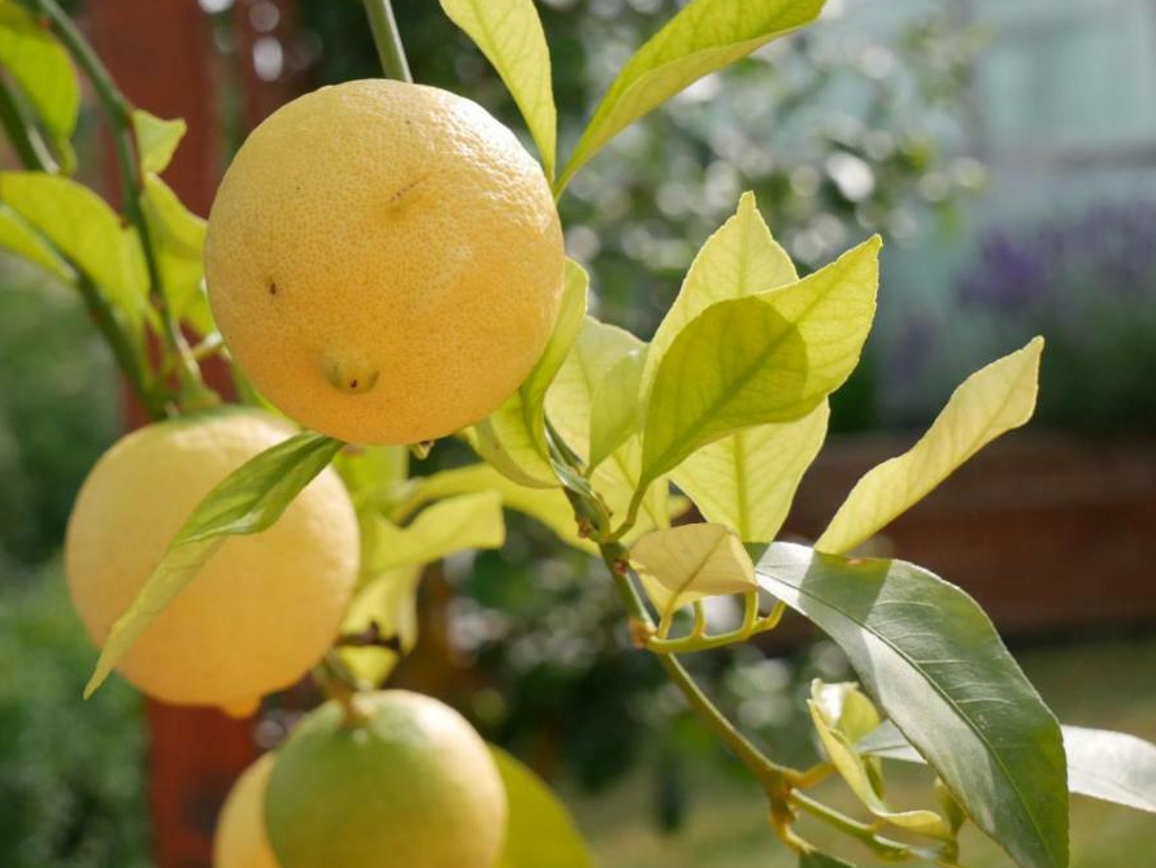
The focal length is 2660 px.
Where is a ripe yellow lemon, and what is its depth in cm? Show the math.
Position in the image: (386, 260)
Endpoints: (313, 91), (453, 432)
Span in pixels = √((453 − 313)² + (432 − 91)²) = 369 px
True span ≈ 6.7 cm
Distance from the camera = focal length × true span ÷ span in pixels = 2660 × 6.7 ÷ 369 = 48.3 cm
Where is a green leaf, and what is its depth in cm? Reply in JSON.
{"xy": [942, 689], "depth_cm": 48.0}
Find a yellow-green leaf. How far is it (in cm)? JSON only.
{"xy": [712, 39], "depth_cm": 51.4}
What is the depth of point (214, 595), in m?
0.570
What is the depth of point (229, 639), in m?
0.572
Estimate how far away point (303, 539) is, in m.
0.579
